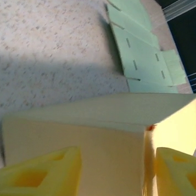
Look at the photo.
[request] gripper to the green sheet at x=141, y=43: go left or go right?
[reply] Right.
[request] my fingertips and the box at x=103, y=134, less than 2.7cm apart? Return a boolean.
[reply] True
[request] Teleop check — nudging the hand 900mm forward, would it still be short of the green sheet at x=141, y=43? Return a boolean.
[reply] False
